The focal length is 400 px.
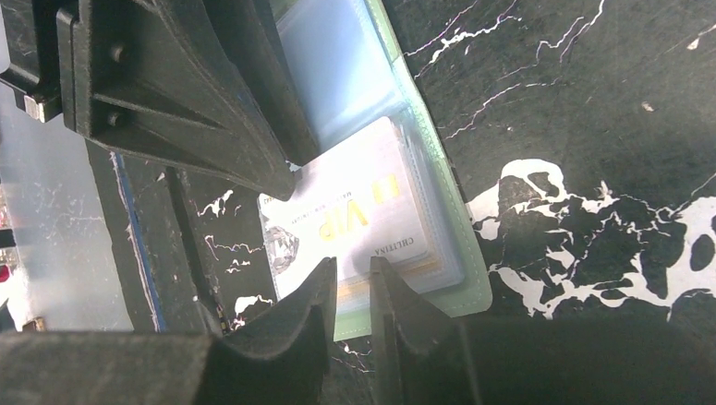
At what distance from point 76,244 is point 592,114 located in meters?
0.495

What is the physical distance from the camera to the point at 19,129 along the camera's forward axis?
21.04 inches

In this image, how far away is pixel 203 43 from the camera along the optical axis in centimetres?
12.9

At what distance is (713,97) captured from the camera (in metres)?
0.105

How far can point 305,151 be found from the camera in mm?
184

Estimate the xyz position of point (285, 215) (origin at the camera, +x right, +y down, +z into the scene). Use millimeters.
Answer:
(-34, 6, 188)

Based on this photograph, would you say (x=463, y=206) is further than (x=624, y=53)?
Yes

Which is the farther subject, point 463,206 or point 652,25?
point 463,206

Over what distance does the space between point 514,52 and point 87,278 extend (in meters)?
0.461

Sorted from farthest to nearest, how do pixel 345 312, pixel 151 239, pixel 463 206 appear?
pixel 151 239 > pixel 345 312 > pixel 463 206

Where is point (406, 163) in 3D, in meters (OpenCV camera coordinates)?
(0.018, -0.014, 0.150)

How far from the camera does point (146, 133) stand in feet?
0.524

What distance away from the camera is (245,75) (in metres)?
0.164

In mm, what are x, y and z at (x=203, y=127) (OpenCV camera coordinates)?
(-60, -29, 155)

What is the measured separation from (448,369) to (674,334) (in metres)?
0.021

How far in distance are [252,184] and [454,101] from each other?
3.47 inches

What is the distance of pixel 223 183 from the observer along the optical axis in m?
0.248

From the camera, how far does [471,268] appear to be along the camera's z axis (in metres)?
0.144

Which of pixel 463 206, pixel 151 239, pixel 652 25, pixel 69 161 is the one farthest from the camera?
pixel 69 161

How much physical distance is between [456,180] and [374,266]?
4.5cm

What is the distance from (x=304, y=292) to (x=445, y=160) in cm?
7.9

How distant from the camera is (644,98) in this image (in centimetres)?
11.4

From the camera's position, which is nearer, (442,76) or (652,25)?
(652,25)
